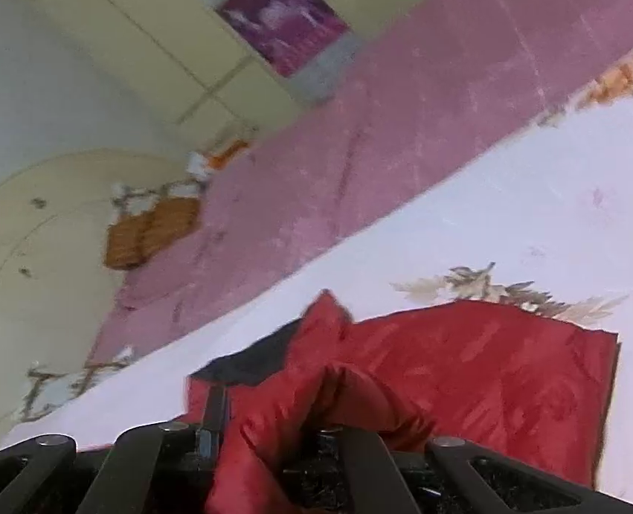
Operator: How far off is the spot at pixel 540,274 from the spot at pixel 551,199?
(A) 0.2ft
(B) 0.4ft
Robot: (A) 0.2ft
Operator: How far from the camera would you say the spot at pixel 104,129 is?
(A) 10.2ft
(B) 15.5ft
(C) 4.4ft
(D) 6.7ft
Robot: (D) 6.7ft
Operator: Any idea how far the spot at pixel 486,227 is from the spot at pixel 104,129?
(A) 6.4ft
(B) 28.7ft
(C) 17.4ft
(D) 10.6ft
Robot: (A) 6.4ft
